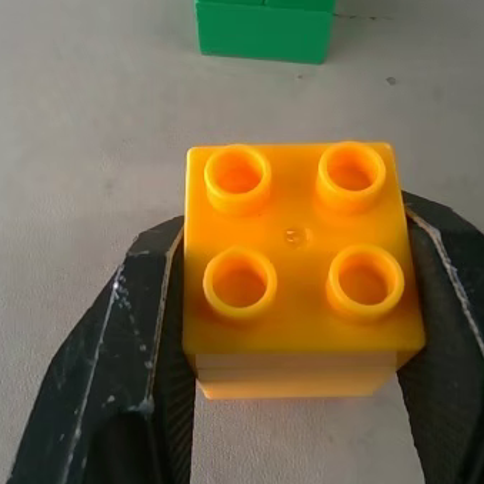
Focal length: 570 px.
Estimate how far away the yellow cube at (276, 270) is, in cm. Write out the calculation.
Actual size ≈ 3.3 cm
Opposite edges: (184, 273), (412, 267)
Size in pixels = √((412 - 184)² + (273 - 267)²) = 228 px
Depth = focal length · actual size / size in pixels = 570 · 3.3 / 228 = 8.2 cm
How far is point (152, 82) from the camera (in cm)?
14.1
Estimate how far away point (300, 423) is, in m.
0.10
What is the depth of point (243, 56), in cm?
14.3
